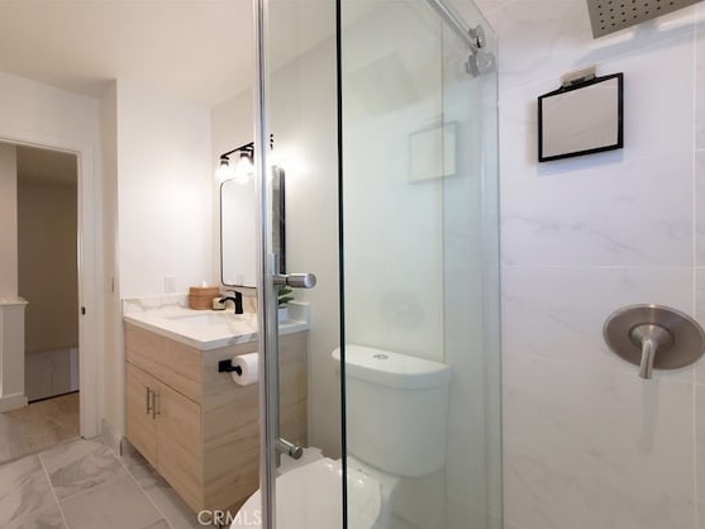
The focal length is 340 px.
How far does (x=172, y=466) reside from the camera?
1509 millimetres

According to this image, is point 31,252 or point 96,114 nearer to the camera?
point 96,114

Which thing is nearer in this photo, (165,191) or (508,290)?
(508,290)

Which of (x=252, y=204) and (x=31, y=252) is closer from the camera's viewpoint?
(x=252, y=204)

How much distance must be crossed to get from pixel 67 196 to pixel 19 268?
1.02m

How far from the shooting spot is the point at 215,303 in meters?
2.11

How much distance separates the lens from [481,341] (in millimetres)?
1046

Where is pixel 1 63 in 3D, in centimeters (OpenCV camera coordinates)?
(-190, -108, 175)

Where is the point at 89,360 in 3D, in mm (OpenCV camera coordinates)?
(-1673, 606, 2088)

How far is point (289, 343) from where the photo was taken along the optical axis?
0.75m

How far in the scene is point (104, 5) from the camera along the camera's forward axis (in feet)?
4.55

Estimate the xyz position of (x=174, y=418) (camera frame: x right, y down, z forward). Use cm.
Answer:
(-80, 69, 149)

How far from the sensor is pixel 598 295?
0.87 m

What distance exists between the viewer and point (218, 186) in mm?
2252

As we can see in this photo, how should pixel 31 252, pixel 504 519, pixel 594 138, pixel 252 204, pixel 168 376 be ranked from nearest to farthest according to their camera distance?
1. pixel 594 138
2. pixel 504 519
3. pixel 168 376
4. pixel 252 204
5. pixel 31 252

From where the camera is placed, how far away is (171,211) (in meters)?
2.14

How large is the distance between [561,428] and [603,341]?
257 millimetres

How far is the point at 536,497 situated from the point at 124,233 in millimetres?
2233

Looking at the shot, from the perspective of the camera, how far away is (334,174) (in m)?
0.66

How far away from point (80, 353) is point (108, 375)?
0.23 meters

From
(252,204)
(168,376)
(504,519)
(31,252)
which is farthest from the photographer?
(31,252)

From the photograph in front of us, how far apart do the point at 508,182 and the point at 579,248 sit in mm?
259

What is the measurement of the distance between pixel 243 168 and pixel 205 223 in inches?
21.0
